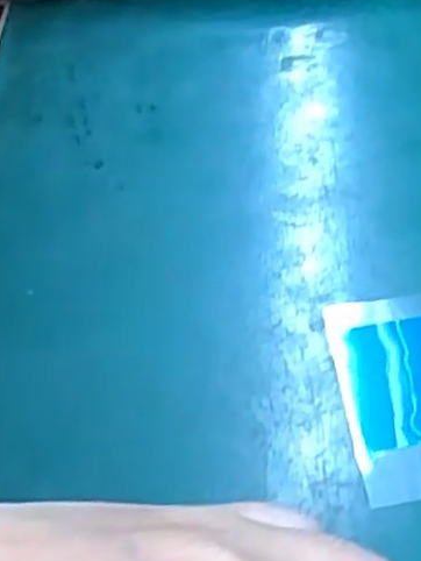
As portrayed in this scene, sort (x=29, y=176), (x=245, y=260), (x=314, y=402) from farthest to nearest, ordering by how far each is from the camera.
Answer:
(x=29, y=176)
(x=245, y=260)
(x=314, y=402)

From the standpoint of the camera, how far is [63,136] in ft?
1.043

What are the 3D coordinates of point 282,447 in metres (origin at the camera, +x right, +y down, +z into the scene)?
(0.021, 0.048, 0.245)

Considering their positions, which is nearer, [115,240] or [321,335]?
[321,335]

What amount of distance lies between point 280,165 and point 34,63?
0.384 ft

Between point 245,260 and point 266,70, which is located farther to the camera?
point 266,70

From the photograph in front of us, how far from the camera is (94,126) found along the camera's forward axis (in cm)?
32.0

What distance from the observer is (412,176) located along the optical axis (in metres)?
0.291

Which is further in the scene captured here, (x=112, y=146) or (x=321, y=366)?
(x=112, y=146)

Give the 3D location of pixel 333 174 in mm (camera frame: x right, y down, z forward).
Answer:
(45, -39, 299)

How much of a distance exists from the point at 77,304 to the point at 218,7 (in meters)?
0.155

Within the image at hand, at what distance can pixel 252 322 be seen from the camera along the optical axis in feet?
0.877

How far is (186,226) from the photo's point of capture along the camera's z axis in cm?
29.2

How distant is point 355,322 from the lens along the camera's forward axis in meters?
0.263

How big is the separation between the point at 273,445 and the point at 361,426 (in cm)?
2.6

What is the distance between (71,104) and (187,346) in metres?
0.116

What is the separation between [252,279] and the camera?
0.277 meters

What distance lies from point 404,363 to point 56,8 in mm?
219

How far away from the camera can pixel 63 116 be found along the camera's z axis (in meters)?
0.320

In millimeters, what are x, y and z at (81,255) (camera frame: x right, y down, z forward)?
(-44, -9, 291)

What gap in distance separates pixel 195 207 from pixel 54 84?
0.287 ft

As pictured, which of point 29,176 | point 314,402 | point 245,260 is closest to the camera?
point 314,402

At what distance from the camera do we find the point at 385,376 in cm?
25.3
